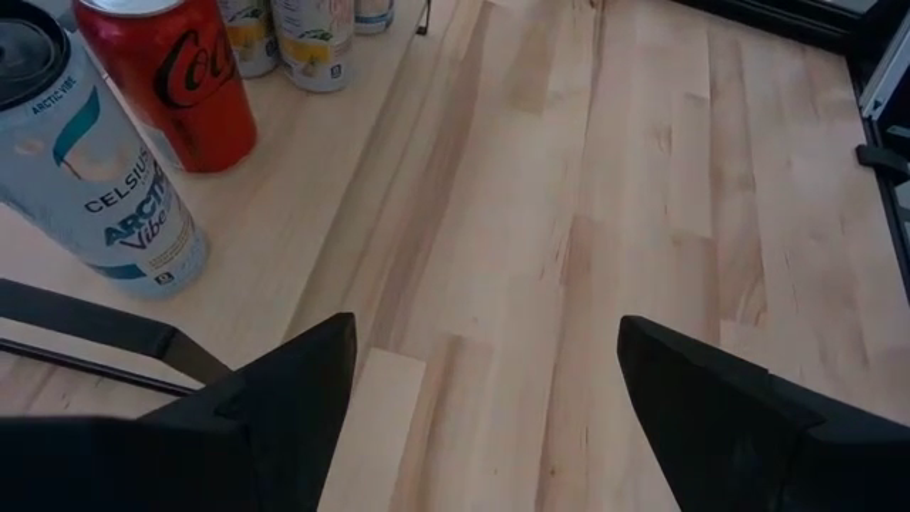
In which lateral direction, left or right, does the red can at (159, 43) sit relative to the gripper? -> Left.
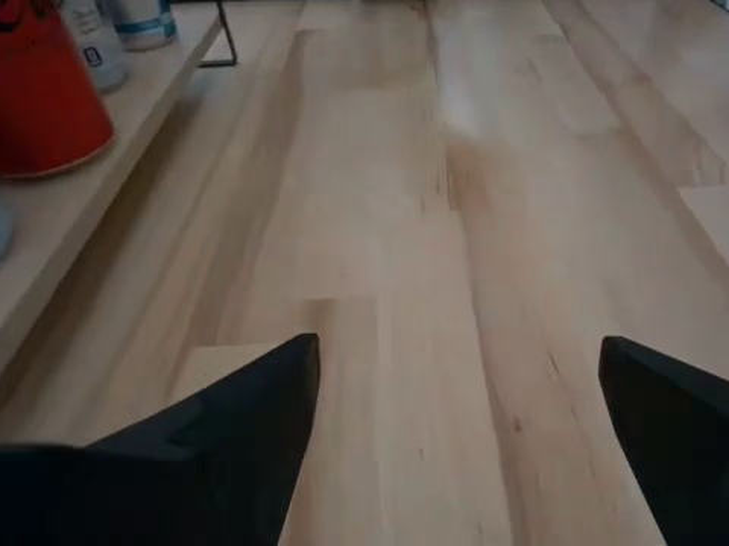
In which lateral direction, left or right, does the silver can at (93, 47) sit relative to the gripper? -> Left.
